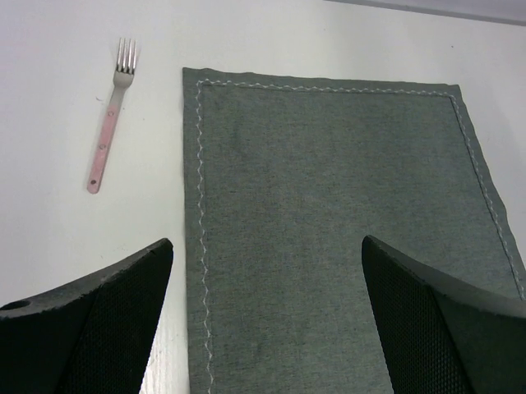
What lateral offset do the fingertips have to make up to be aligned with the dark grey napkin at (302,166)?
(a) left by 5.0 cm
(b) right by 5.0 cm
(b) right by 5.0 cm
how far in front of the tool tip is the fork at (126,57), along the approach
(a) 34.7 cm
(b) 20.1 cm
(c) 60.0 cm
(a) 34.7 cm
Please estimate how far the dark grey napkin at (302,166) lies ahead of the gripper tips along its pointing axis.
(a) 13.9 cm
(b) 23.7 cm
(b) 23.7 cm
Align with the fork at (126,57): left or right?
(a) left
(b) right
(a) left
